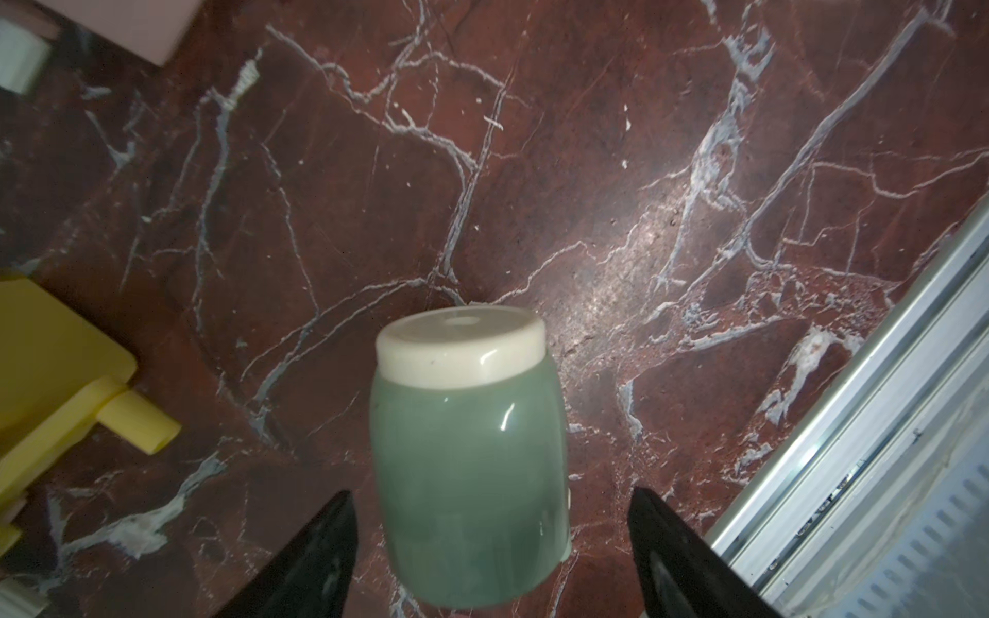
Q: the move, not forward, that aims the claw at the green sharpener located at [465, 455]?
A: left: 0.007 m; up: 0.022 m
